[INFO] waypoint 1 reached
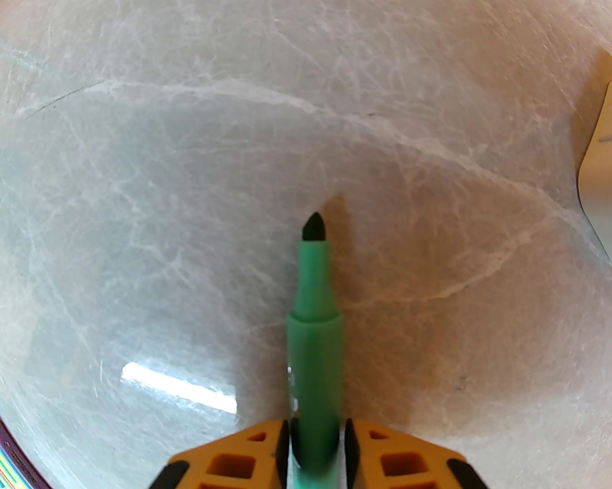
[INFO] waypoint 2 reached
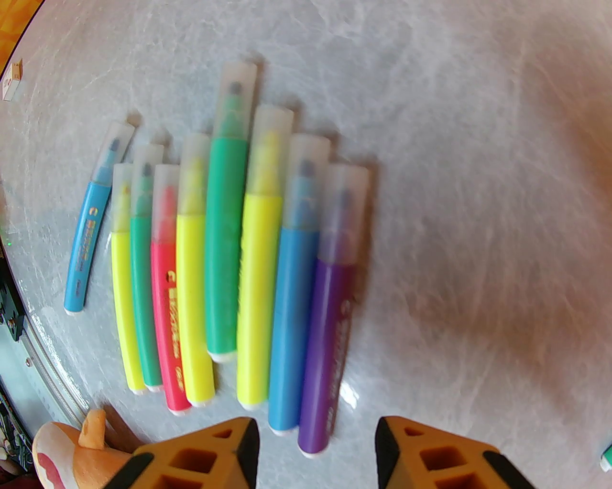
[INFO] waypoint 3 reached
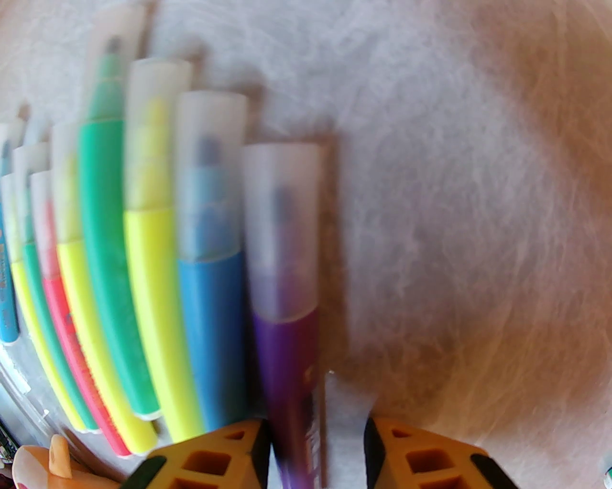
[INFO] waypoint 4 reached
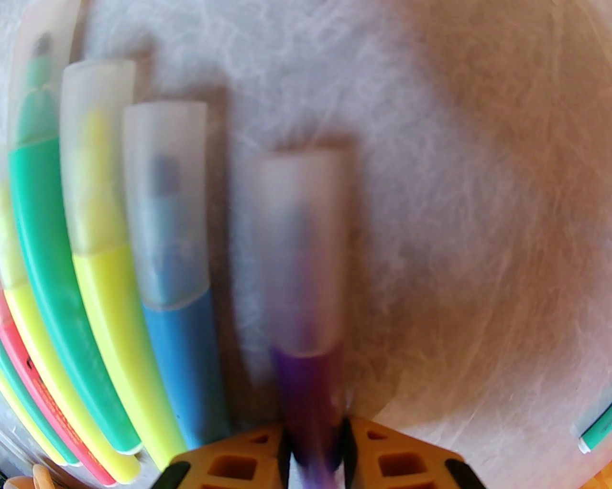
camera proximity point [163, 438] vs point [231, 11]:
Point [231, 11]
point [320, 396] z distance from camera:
0.071 m
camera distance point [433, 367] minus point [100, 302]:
0.026 m
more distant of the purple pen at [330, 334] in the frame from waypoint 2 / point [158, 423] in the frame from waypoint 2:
Point [158, 423] in the frame from waypoint 2
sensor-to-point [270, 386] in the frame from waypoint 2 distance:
0.135 m
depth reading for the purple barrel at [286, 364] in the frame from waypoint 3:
0.072 m
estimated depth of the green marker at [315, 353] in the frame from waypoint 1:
0.079 m
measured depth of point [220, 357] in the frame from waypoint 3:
0.075 m
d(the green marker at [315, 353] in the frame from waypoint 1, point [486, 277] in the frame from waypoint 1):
0.057 m
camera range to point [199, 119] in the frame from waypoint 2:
0.134 m
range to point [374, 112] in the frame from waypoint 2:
0.115 m
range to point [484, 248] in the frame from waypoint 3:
0.067 m
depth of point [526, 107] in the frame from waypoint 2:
0.097 m
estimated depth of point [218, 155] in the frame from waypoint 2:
0.120 m
